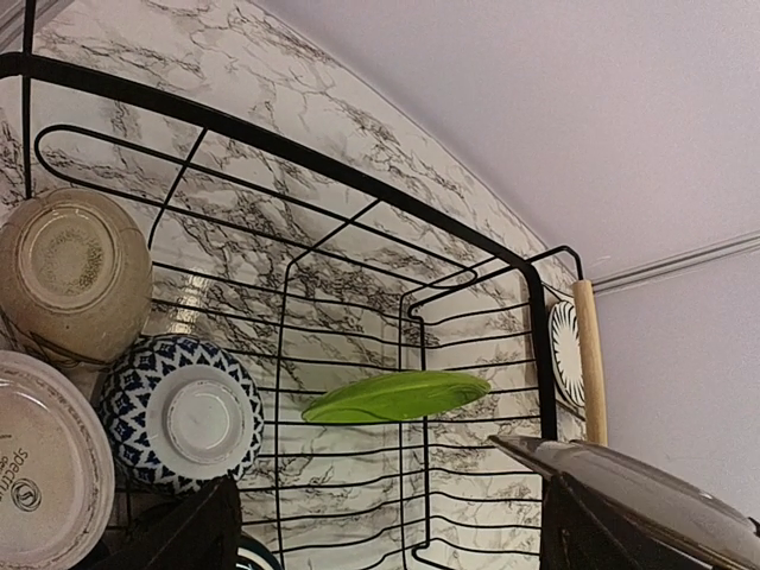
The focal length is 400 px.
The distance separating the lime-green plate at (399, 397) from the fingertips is 179 millimetres.
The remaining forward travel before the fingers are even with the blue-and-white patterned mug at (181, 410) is 88 millimetres.
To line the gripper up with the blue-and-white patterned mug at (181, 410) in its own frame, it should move 115 millimetres to the left and 53 millimetres down.
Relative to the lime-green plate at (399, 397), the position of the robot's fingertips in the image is lower.
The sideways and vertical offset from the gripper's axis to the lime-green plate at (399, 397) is 7 millimetres to the right and 91 millimetres down.
